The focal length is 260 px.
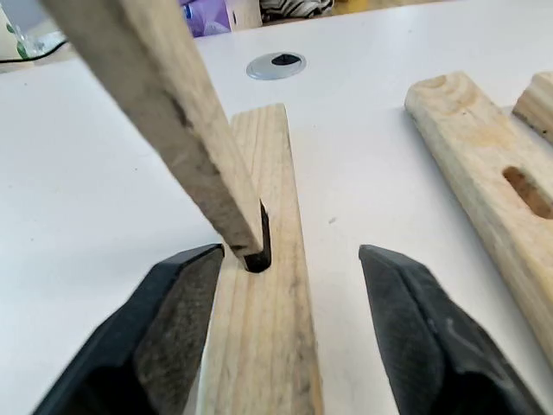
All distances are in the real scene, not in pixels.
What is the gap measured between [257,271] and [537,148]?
0.510 ft

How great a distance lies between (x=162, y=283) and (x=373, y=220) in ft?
0.36

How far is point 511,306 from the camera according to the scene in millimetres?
105

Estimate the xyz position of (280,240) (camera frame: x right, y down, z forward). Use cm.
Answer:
(-0.2, 0.6, 10.9)

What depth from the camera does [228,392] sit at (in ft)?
0.26

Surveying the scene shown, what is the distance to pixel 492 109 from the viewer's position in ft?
0.51

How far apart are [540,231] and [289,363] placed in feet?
0.37

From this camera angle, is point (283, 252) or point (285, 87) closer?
point (283, 252)

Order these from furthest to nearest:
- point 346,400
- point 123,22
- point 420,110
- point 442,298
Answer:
1. point 420,110
2. point 346,400
3. point 442,298
4. point 123,22

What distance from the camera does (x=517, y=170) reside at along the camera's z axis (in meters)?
0.13

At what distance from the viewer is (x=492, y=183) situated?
122mm

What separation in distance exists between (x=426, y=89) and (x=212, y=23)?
31.8 centimetres

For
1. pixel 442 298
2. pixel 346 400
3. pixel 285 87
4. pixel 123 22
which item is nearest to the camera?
pixel 123 22

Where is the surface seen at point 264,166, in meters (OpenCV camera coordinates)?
(-0.010, -0.032, 0.139)

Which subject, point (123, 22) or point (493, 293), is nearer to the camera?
point (123, 22)

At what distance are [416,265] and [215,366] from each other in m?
0.07

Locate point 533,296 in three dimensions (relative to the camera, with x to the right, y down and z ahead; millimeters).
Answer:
(92, 25, 95)

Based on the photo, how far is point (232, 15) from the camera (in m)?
0.35

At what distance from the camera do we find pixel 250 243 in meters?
0.08

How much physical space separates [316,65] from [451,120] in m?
0.16

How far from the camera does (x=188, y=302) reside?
7.0 cm

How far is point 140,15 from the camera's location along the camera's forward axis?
0.04m

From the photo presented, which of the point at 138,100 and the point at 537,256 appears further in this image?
the point at 537,256
